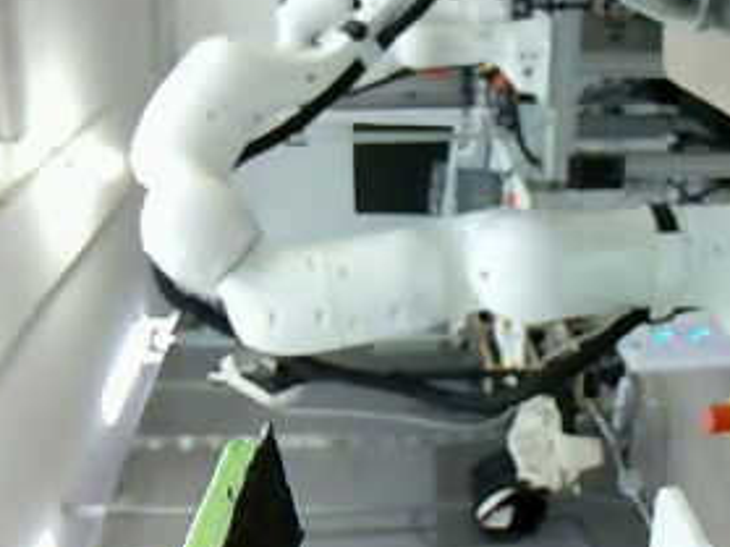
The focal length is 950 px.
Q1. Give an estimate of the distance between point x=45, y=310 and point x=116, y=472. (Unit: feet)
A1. Around 3.1 feet

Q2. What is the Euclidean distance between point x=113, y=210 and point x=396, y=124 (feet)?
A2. Around 6.7 feet

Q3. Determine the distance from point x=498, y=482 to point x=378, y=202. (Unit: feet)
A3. Around 4.8 feet

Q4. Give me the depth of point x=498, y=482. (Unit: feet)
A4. Around 13.4 feet

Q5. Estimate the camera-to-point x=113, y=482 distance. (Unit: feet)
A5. Around 13.9 feet

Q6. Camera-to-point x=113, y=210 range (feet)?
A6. Around 15.6 feet

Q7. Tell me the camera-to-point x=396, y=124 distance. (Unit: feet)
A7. Around 10.7 feet

